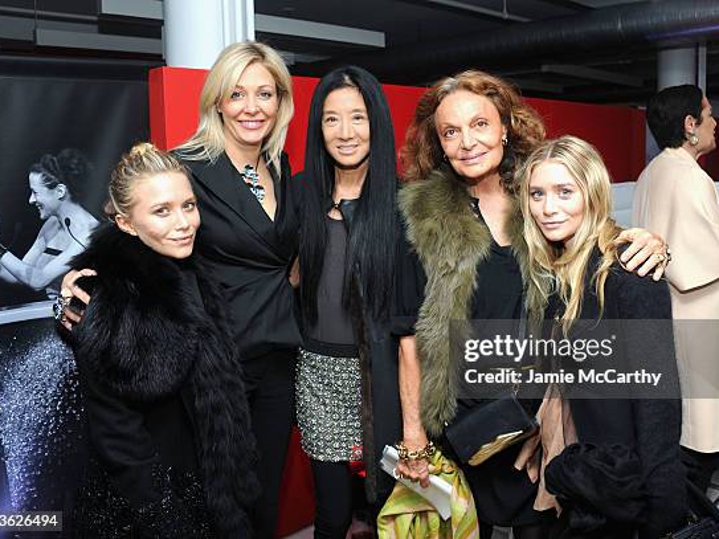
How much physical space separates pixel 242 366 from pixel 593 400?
3.31ft

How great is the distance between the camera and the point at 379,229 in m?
2.05

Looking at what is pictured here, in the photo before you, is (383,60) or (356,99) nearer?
(356,99)

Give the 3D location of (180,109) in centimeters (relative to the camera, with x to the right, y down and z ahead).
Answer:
(-62, -56, 253)

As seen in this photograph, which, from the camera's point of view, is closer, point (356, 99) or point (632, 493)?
point (632, 493)

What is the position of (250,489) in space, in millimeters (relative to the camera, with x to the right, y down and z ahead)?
(-292, 591, 1941)

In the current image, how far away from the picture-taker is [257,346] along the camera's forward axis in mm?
2101

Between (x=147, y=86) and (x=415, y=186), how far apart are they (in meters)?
1.28

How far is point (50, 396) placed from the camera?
266 centimetres

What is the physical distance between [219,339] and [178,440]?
0.28 m

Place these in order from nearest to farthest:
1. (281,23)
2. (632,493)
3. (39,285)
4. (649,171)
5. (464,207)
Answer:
(632,493) → (464,207) → (39,285) → (649,171) → (281,23)

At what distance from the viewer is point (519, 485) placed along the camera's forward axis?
75.7 inches

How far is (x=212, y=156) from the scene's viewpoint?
214 cm

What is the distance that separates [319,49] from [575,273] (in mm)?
9496

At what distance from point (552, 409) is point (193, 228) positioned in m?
1.04

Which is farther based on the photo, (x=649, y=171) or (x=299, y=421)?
(x=649, y=171)

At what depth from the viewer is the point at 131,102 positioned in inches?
106

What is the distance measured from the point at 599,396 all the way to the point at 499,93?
0.85m

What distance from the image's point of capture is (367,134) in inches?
82.8

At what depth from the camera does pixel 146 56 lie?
9.72 m

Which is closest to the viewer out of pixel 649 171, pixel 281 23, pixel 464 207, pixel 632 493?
pixel 632 493

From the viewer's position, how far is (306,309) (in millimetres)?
2172

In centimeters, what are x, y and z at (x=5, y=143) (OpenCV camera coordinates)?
(-120, -43, 246)
